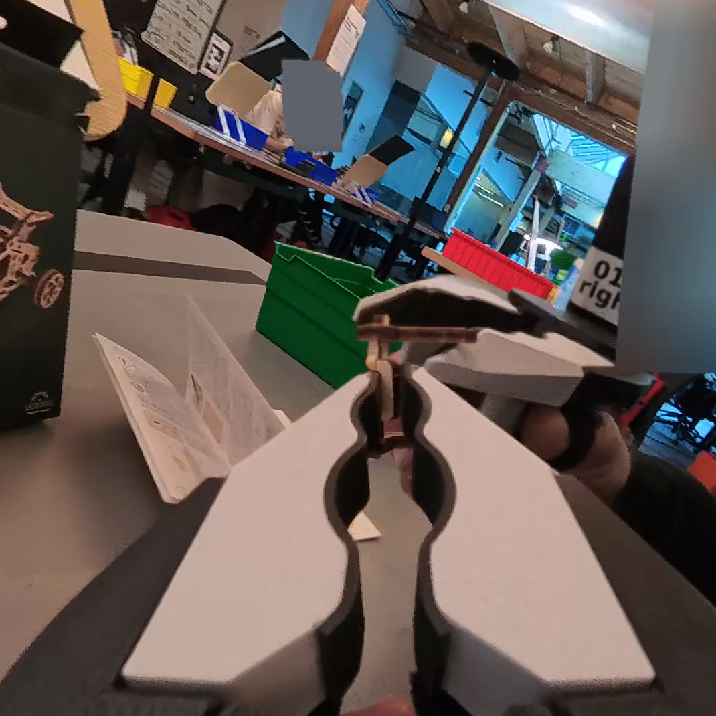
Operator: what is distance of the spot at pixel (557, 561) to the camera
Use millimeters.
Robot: 73 millimeters
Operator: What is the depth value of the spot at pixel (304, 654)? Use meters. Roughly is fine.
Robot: 0.06 meters
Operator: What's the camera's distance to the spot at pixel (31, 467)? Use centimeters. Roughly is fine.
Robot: 29 centimeters
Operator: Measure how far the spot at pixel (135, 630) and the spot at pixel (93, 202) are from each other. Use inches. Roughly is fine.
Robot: 143 inches
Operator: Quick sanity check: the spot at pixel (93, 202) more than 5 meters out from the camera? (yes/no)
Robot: No
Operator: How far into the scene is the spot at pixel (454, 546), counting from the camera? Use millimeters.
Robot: 77 millimeters
